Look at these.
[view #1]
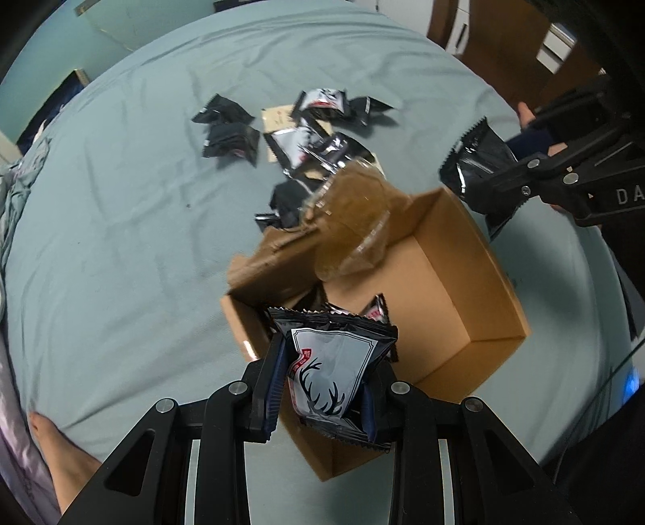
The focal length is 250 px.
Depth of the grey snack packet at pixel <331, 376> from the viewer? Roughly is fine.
It's about 91 millimeters away.
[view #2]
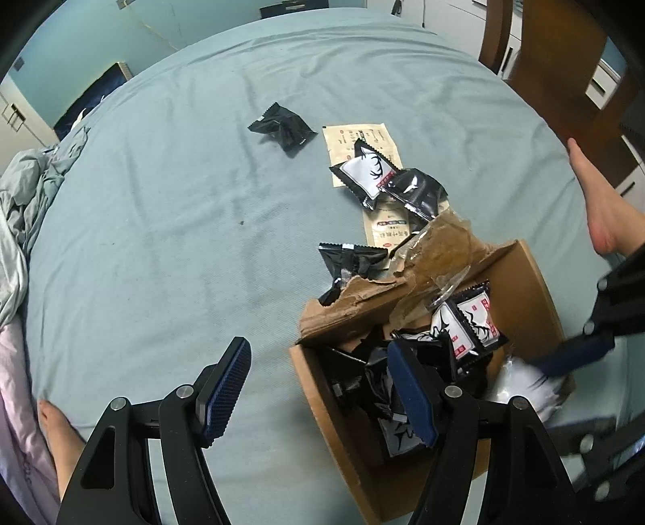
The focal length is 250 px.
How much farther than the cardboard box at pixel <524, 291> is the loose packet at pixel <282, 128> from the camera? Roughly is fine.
Roughly 100 millimeters.
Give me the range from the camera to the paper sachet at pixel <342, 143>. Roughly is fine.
That's 251 millimeters.
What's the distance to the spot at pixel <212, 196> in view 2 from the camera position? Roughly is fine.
Around 242 millimeters.
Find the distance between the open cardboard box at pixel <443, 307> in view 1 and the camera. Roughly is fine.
It's roughly 208 millimeters from the lens.
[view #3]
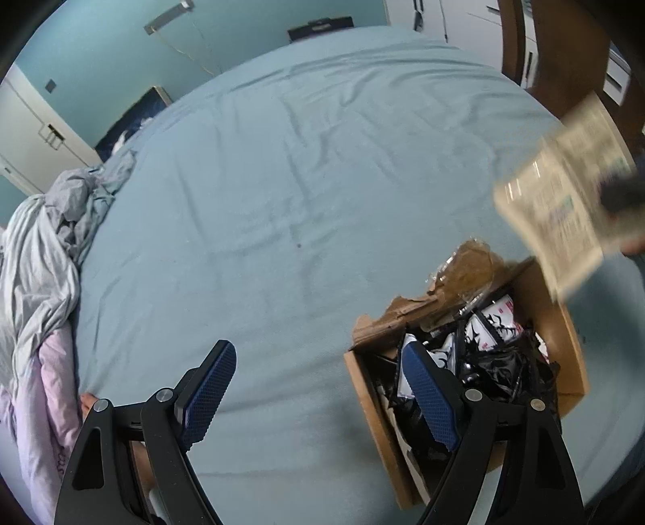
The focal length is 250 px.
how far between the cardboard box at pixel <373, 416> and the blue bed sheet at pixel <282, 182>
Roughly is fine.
It's about 293 millimeters.
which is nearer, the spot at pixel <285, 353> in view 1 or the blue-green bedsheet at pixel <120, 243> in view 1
The spot at pixel <285, 353> in view 1.
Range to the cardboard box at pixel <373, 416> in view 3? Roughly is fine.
It's 138 millimeters away.
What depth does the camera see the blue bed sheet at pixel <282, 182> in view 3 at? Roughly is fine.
Approximately 318 millimeters.
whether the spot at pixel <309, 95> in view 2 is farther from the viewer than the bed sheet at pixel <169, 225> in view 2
Yes
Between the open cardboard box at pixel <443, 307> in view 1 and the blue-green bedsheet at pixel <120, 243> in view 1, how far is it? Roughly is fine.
Approximately 349 millimeters.
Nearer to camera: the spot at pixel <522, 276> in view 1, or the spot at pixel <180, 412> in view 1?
The spot at pixel <180, 412> in view 1 is closer.
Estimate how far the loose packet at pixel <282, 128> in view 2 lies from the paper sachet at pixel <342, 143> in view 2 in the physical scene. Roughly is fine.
That's roughly 69 millimeters.
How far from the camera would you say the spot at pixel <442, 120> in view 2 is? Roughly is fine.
It's 262 millimeters away.
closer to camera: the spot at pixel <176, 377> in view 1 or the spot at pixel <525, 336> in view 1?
I'd say the spot at pixel <525, 336> in view 1.
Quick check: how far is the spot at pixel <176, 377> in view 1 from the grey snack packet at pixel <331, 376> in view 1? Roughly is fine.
177 millimeters or so.
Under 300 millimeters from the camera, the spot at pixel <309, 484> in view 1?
Yes
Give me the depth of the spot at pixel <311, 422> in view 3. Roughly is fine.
205 millimeters, roughly.
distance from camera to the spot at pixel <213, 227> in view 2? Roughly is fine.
About 229 millimeters.
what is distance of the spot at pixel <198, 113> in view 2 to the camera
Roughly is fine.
That's 298 millimeters.
